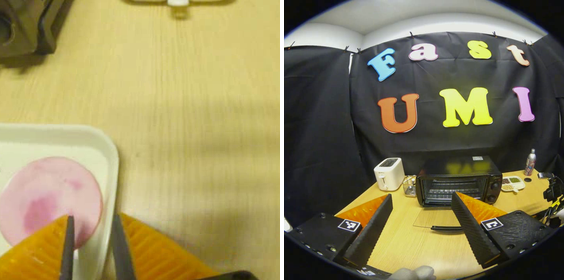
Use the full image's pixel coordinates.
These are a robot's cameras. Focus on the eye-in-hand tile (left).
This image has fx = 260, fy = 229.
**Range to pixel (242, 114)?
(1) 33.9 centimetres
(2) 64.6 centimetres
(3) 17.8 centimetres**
(3) 17.8 centimetres

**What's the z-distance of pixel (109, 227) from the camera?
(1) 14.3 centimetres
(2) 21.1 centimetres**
(1) 14.3 centimetres

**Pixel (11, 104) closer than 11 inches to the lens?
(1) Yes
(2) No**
(1) Yes

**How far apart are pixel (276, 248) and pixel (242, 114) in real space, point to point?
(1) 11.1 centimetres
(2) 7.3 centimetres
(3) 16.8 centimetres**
(1) 11.1 centimetres

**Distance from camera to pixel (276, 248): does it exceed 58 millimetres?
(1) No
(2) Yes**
(2) Yes

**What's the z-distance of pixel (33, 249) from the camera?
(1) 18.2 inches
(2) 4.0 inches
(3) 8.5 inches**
(2) 4.0 inches

